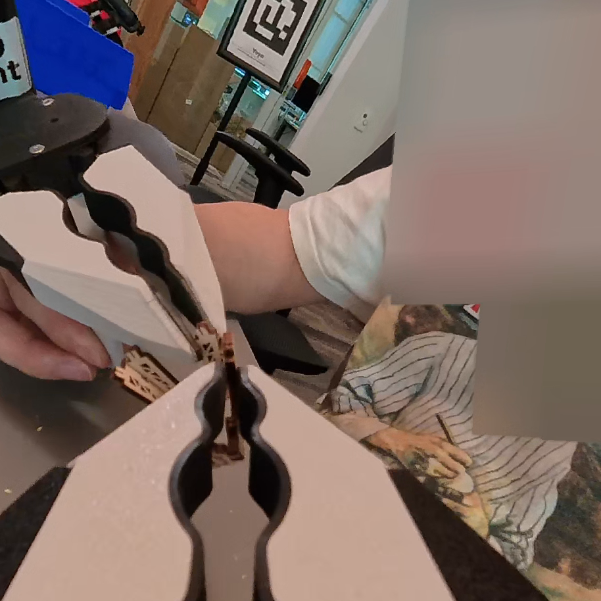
I'd like the distance from the camera to the spot at (377,488). Report lengths in metres. Tell me briefly. 0.09 meters from the camera.
Can you tell me which is farther away, the spot at (346,93) or the spot at (194,100)? Answer in a sentence. The spot at (194,100) is farther.
Judging from the image, how far is the spot at (54,96) from the spot at (194,100) in metres? Answer in a sentence. The distance is about 5.50 meters.
I want to know how far the spot at (256,85) is from the spot at (321,72). Report lengths in metres. Tell me briefly. ~0.63 meters
Checking: how far is the spot at (12,555) from my camera right now in metres? Tell me briefly. Depth: 0.07 meters.
Could you estimate how far the spot at (54,96) is from the camera in metres? Answer in a sentence. The spot at (54,96) sits about 0.24 meters away.
What's the camera's distance to the spot at (256,85) in metres? Answer in a sentence. The spot at (256,85) sits about 5.17 meters away.
